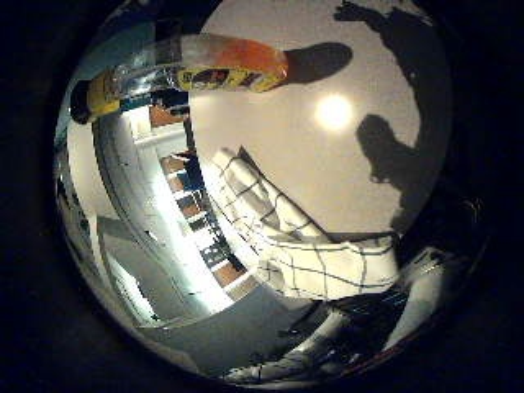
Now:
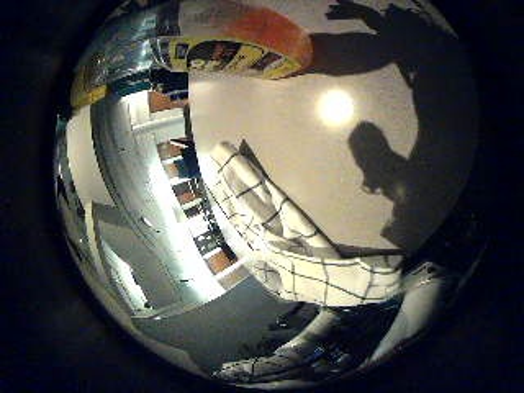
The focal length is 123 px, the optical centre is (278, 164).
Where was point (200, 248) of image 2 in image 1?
[207, 261]
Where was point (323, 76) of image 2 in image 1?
[297, 85]
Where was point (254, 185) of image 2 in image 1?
[252, 185]
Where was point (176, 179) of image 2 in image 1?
[180, 192]
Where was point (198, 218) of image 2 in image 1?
[204, 231]
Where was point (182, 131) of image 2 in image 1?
[184, 145]
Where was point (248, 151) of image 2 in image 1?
[245, 156]
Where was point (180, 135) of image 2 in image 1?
[182, 149]
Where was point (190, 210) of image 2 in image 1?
[196, 223]
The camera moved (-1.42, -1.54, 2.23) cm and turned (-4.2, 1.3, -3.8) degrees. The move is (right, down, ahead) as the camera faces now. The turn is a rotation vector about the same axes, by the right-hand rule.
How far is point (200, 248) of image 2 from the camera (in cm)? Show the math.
Match in image 1: (207, 261)
Lens distortion: too large to triangulate
Depth ~ 396.0 cm
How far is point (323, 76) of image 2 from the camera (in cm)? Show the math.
Match in image 1: (297, 85)
Lens distortion: too large to triangulate
Depth ~ 8.4 cm
